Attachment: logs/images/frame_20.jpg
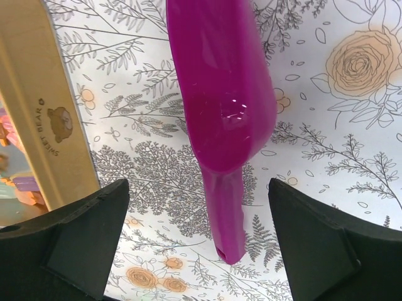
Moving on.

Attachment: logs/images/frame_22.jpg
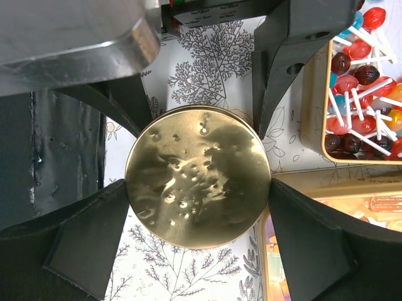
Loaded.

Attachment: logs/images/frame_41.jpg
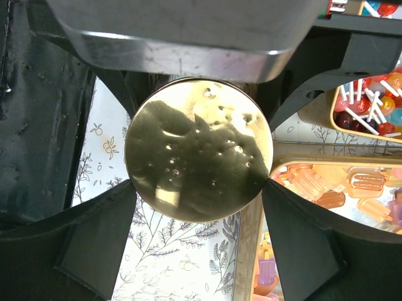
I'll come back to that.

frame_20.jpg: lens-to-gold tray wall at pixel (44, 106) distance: 6.5 inches.
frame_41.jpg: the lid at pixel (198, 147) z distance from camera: 5.2 inches.
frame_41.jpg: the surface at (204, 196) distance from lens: 5.5 inches.
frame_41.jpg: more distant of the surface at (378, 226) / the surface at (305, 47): The surface at (378, 226).
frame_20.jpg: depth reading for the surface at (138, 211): 9.5 inches.
